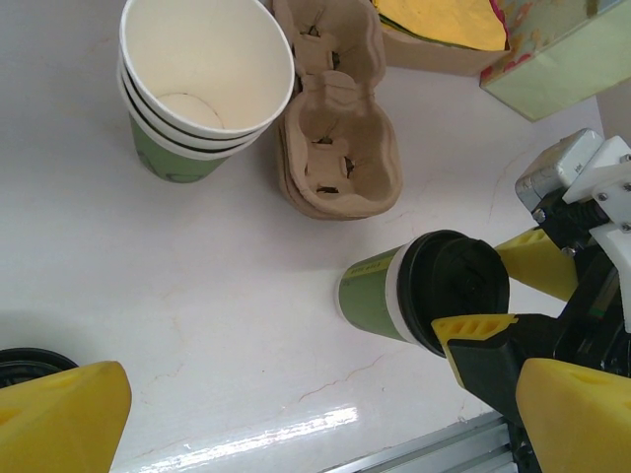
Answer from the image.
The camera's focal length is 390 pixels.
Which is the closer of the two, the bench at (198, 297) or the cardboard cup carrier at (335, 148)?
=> bench
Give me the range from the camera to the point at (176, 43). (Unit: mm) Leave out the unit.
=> 237
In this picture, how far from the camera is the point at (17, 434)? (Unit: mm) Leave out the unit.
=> 62
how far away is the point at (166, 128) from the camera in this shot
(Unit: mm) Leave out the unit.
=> 197
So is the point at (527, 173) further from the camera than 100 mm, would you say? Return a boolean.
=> True
